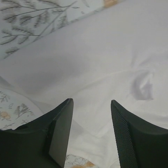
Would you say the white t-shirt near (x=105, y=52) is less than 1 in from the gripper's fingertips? No
